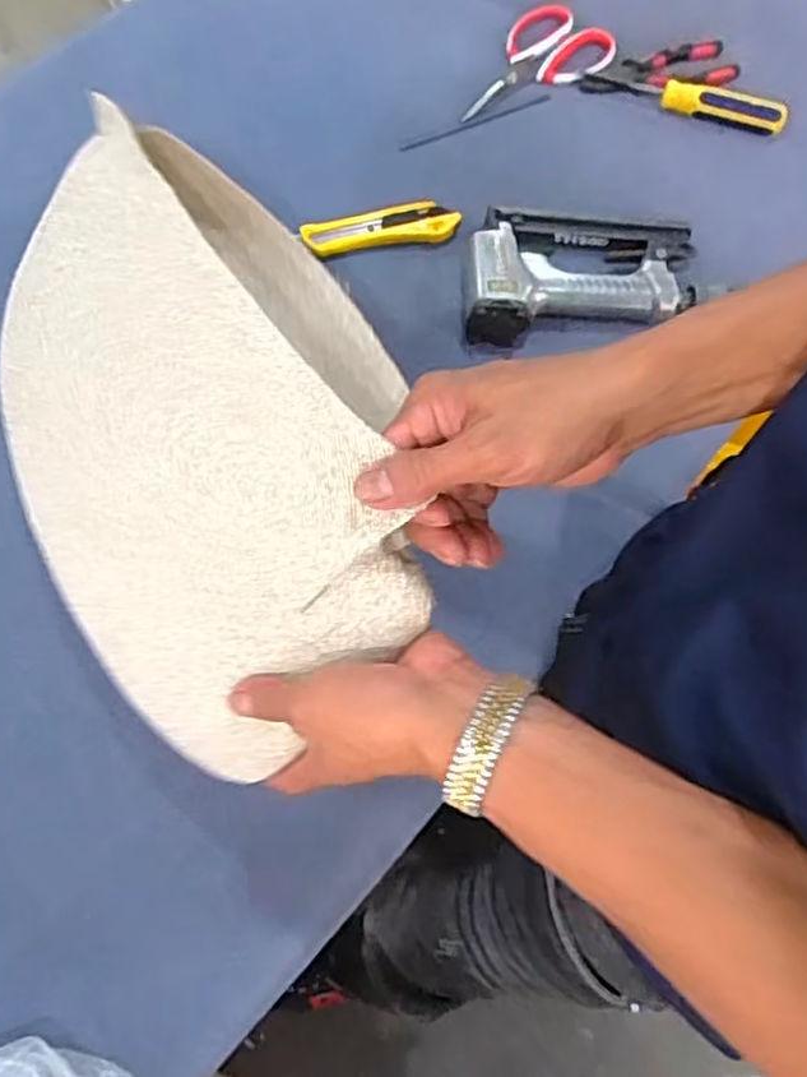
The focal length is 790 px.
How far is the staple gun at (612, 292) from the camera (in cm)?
66.8
